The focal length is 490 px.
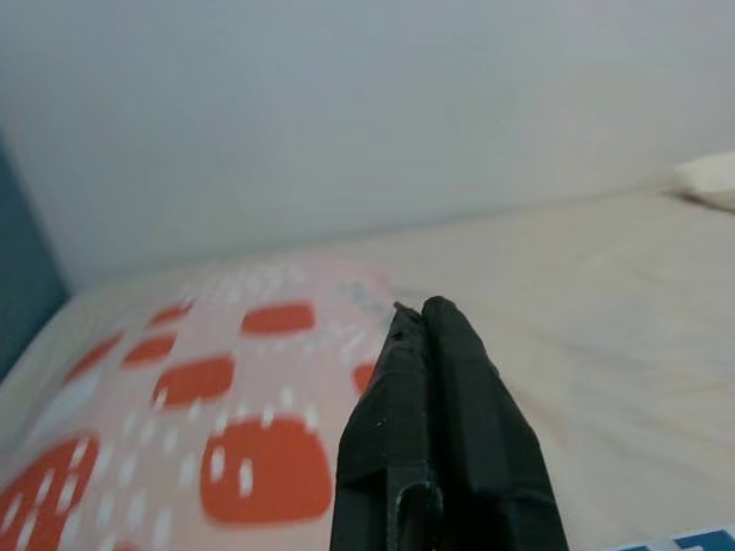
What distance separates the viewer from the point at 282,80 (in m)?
0.82

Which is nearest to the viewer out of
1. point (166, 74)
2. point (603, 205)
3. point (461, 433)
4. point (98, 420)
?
point (461, 433)

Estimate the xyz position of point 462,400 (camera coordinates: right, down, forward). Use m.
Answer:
(0.014, 0.018, 0.070)

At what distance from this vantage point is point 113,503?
0.23 meters

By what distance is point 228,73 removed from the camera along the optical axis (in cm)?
80.8

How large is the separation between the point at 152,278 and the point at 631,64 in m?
0.96

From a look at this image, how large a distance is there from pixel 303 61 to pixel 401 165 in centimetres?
24.5

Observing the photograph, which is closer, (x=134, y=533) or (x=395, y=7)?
(x=134, y=533)

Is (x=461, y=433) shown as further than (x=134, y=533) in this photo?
No

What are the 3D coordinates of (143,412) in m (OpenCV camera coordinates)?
(-0.131, 0.080, 0.286)

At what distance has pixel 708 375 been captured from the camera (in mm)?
488

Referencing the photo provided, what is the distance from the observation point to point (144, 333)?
1.314 feet

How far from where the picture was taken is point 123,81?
794 millimetres

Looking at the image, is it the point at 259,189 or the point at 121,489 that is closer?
the point at 121,489

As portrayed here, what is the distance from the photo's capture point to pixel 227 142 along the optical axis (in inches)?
32.97

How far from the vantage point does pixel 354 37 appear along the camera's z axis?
2.693 feet

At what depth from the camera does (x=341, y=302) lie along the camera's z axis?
421 millimetres

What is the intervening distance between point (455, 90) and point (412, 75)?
8.3cm

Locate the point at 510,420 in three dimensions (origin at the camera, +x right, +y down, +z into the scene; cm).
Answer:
(2.0, 2.0, 6.8)

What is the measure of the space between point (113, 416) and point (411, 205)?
0.72m

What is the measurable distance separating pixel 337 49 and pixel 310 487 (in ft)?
2.50

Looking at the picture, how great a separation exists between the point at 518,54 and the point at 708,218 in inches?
17.41

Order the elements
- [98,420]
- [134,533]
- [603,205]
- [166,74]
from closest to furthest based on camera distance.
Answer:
1. [134,533]
2. [98,420]
3. [166,74]
4. [603,205]
